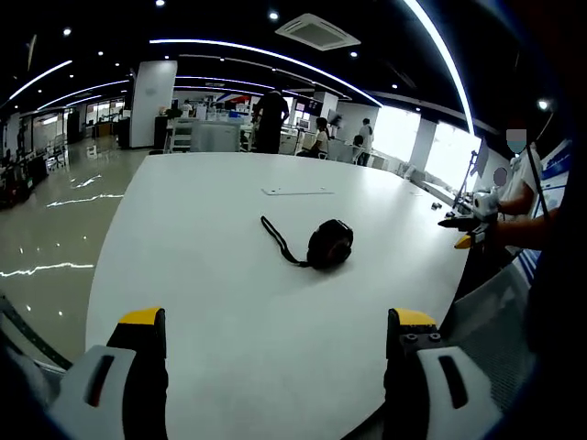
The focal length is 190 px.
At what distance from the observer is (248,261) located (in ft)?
1.09

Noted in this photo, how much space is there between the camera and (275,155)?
121.6cm

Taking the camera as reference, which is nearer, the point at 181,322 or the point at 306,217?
the point at 181,322

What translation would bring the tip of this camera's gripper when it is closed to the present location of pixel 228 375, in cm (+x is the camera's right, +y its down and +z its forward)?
(-6.6, 11.2, 4.5)

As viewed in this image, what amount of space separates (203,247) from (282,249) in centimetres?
15.2

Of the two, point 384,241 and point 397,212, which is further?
point 397,212

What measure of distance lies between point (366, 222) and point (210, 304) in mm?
515

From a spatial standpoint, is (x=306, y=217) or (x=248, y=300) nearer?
(x=248, y=300)

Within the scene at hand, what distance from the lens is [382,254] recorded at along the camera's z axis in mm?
438

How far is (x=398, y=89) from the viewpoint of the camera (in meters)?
3.42

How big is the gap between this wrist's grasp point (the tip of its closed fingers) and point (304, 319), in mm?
159

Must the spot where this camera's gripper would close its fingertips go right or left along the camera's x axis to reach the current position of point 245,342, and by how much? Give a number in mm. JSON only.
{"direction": "left", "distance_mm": 52}

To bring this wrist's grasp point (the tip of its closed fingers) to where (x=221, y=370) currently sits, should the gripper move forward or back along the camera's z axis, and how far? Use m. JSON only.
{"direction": "forward", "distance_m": 0.047}

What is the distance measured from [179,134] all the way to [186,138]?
15.0cm

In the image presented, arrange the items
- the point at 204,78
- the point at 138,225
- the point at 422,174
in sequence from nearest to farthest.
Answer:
the point at 138,225 → the point at 422,174 → the point at 204,78

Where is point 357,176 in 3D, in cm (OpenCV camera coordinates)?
(48.4, -31.0, 120.8)

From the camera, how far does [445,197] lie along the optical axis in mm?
2384

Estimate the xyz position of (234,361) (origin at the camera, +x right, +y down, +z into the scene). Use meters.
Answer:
(-0.058, 0.161, 0.178)

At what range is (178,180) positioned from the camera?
582mm

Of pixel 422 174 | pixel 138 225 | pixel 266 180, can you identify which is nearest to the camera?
pixel 138 225

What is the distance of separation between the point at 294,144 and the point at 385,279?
3669 millimetres

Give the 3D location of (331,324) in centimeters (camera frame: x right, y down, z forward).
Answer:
(6.8, 14.8, 25.0)

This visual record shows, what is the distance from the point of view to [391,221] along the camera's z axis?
643mm

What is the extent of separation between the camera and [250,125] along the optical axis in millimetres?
3421

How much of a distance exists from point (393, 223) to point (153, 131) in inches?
216.10

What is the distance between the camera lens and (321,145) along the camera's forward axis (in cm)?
325.6

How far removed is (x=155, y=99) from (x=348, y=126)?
245.78 inches
